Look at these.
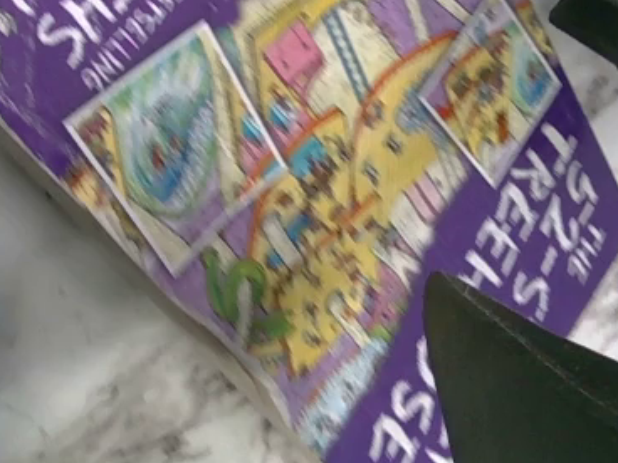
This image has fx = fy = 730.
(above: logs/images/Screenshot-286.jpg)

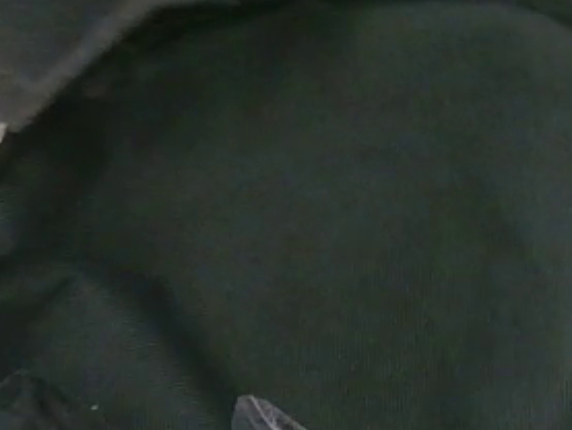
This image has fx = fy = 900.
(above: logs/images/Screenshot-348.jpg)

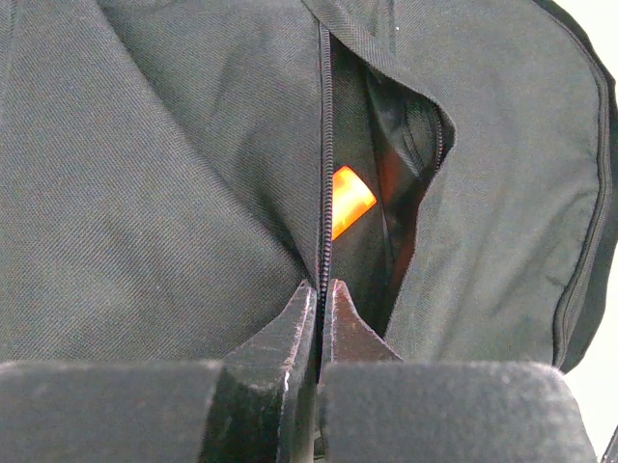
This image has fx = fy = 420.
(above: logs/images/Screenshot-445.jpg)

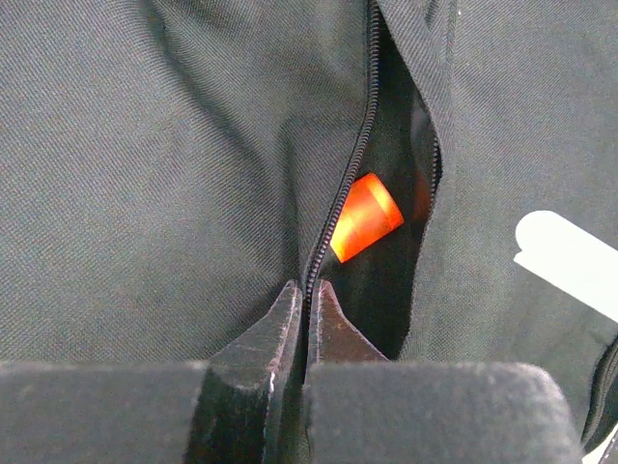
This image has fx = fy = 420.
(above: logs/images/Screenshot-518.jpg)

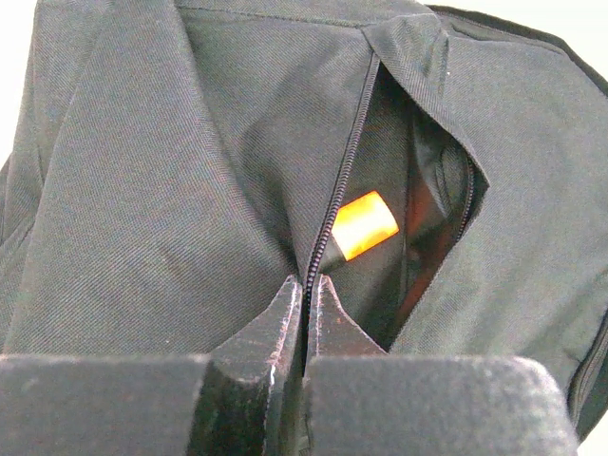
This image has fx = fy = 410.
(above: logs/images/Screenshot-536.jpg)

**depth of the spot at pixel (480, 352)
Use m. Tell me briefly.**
About 0.224m from the camera.

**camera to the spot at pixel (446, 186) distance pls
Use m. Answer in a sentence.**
Its depth is about 0.215m.

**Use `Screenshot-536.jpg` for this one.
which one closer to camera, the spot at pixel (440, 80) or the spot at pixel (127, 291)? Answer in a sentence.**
The spot at pixel (127, 291) is closer.

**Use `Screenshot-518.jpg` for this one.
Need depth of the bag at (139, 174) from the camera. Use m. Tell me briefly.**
Looks like 0.149m.

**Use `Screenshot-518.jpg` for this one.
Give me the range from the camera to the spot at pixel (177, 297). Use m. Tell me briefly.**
About 0.155m.

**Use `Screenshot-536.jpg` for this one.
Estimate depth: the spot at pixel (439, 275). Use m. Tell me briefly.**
Roughly 0.209m from the viewpoint.

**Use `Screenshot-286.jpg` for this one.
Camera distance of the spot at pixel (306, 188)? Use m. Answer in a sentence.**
The spot at pixel (306, 188) sits about 0.172m away.

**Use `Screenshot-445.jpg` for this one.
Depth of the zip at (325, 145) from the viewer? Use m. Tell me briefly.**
0.158m.

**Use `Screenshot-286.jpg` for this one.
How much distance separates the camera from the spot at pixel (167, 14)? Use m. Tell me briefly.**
Somewhere near 0.144m.

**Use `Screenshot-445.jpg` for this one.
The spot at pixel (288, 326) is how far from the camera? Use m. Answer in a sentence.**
That's 0.099m.

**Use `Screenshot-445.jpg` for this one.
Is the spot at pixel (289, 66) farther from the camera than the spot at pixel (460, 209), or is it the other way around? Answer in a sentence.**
The spot at pixel (460, 209) is the more distant one.

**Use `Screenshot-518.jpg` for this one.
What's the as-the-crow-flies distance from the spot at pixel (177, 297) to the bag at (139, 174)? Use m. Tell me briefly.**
Straight line: 0.046m.

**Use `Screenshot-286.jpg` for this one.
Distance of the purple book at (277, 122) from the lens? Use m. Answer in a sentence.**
I'd estimate 0.164m.

